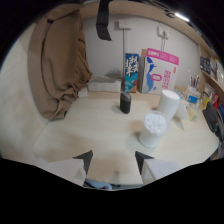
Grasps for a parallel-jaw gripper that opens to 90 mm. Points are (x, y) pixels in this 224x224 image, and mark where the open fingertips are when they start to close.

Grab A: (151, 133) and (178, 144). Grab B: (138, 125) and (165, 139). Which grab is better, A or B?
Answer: B

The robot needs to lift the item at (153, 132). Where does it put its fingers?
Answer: [[140, 122], [167, 134]]

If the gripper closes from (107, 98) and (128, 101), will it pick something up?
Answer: No

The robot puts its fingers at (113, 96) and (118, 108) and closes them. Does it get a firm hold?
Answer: No

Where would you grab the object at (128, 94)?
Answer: [[114, 99], [136, 102]]

